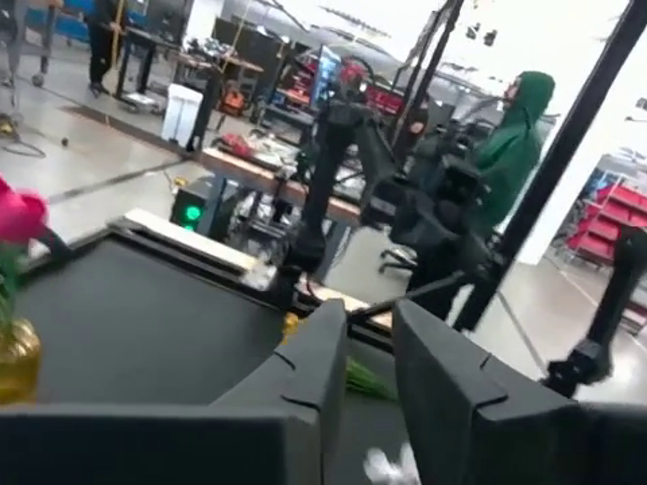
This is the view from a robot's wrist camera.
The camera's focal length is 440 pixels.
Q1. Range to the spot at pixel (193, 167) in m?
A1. 4.62 metres

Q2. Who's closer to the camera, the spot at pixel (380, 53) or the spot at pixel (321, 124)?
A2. the spot at pixel (321, 124)

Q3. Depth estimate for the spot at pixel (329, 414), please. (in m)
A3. 0.06 metres

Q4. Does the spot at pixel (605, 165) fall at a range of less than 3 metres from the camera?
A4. no

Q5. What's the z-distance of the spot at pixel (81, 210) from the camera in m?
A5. 2.84 metres

